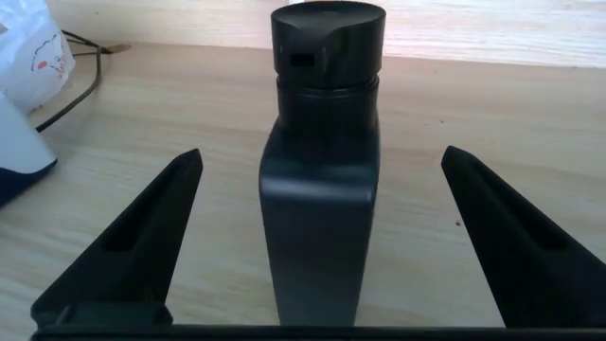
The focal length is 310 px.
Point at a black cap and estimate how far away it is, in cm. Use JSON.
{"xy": [327, 32], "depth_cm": 7.2}
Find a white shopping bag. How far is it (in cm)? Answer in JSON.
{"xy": [36, 58], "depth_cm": 32.7}
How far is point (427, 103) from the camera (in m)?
0.318
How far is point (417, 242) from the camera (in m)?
0.193
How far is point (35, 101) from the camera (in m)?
0.349
